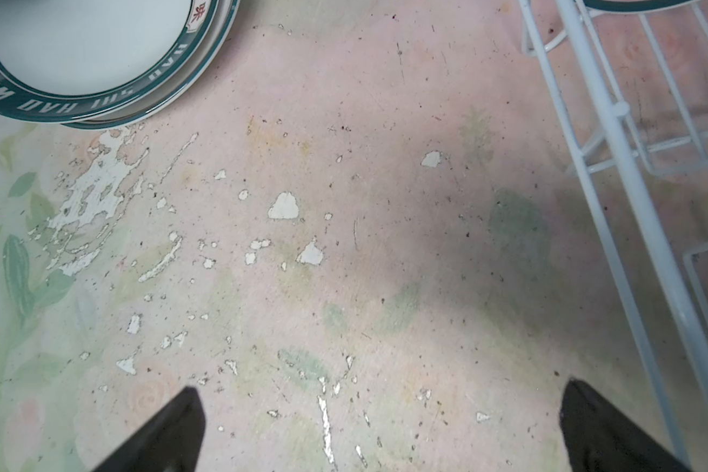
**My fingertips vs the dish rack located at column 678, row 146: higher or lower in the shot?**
lower

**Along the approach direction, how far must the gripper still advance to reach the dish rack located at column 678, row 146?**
12.9 centimeters

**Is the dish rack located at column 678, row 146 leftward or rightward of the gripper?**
right

